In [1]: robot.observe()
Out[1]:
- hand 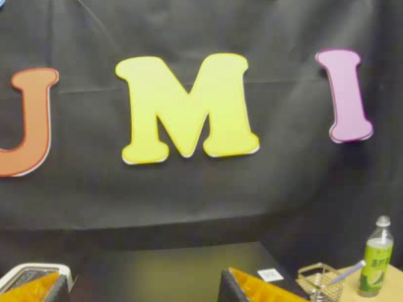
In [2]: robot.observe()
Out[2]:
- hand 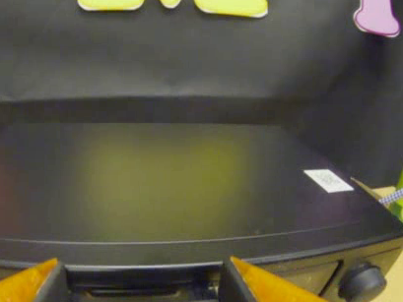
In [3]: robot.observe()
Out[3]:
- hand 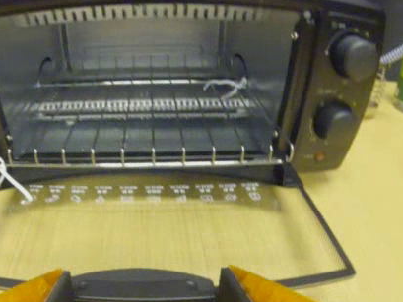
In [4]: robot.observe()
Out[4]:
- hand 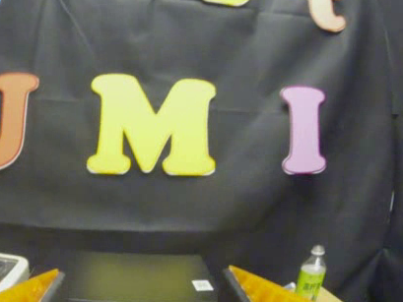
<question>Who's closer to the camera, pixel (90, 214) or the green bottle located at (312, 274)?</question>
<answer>the green bottle located at (312, 274)</answer>
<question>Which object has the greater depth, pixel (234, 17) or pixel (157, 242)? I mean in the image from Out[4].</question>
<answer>pixel (234, 17)</answer>
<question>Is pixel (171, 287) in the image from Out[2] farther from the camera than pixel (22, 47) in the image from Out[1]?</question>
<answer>no</answer>
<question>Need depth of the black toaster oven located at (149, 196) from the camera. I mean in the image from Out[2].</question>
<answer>0.195 m</answer>
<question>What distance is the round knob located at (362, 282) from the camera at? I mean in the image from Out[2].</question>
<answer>0.176 m</answer>
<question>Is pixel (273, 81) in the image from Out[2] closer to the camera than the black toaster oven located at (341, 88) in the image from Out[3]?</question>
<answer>no</answer>
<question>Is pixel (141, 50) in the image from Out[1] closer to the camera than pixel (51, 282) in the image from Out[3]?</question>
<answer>no</answer>
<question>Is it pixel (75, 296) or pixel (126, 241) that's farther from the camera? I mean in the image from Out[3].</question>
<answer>pixel (126, 241)</answer>
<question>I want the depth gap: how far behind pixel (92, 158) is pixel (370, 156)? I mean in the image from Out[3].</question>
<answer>0.104 m</answer>
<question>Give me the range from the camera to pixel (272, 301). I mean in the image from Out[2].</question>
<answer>0.107 m</answer>
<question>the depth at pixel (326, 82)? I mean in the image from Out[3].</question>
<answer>0.228 m</answer>
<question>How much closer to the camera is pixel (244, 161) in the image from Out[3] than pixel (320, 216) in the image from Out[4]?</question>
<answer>0.705 m</answer>
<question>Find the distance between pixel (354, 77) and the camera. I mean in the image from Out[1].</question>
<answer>0.839 m</answer>
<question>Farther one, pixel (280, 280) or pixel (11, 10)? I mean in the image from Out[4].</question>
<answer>pixel (280, 280)</answer>
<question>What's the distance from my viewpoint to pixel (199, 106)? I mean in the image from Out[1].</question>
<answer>0.785 m</answer>
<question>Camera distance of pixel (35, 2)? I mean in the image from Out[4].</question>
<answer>0.758 m</answer>
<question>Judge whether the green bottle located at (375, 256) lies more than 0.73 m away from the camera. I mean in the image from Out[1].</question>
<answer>no</answer>
